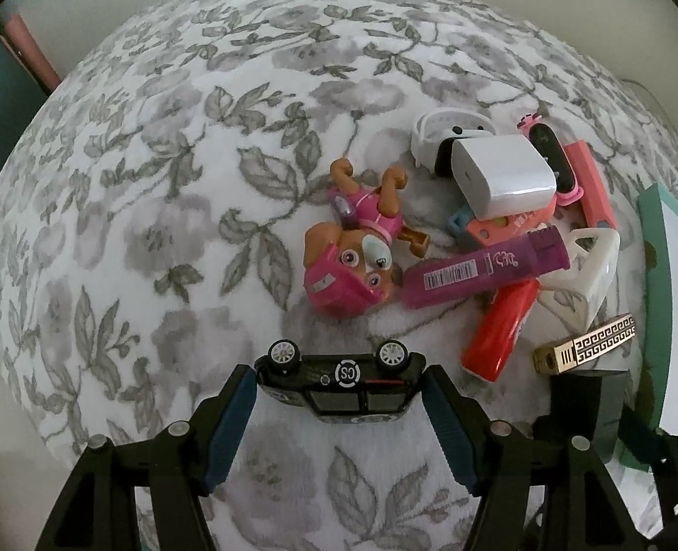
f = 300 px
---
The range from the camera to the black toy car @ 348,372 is 0.11 meters.
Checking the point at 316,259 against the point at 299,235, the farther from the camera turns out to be the point at 299,235.
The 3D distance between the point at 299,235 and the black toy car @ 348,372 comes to 0.08 meters.
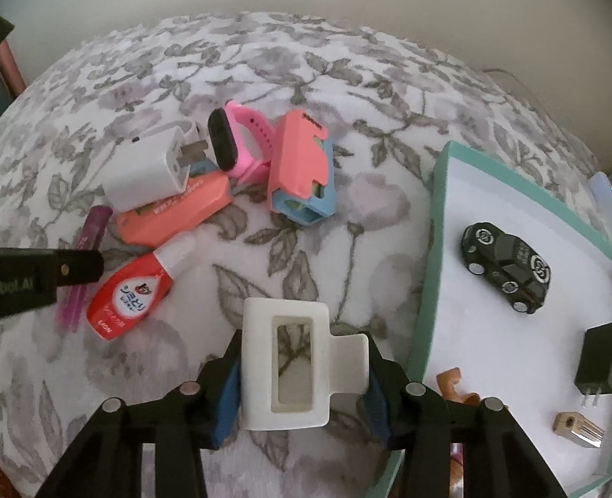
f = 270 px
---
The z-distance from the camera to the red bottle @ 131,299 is 0.11 meters.
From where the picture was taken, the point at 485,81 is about 0.28 meters away.
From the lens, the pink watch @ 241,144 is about 0.14 meters away.
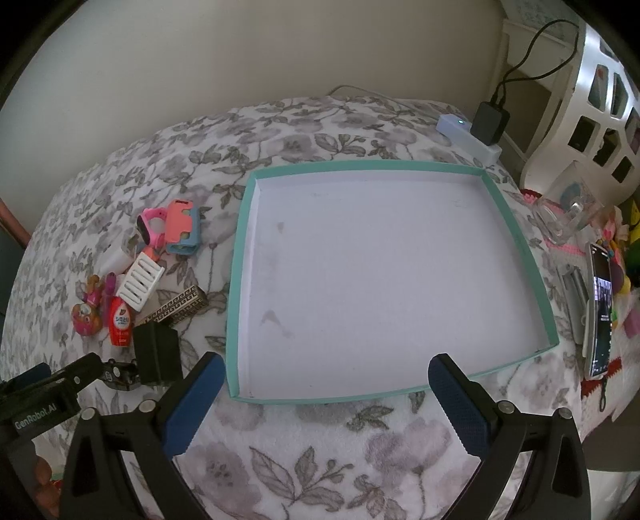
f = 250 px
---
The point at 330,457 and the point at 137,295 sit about 0.22 meters from each other.
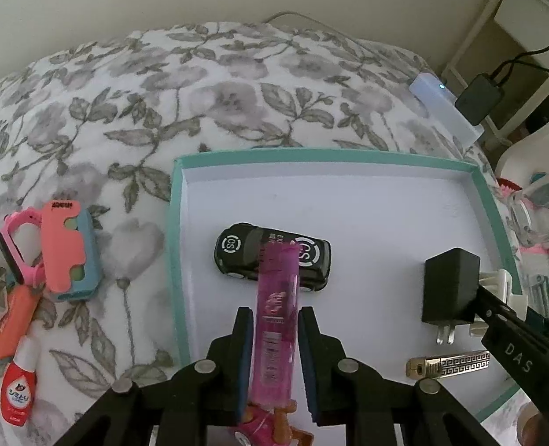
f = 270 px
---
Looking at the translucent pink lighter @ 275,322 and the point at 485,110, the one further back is the point at 485,110.
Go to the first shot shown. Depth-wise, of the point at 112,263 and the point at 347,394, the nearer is the point at 347,394.
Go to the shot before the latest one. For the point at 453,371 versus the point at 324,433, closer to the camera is the point at 453,371.
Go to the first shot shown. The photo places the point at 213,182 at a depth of 0.17 meters.
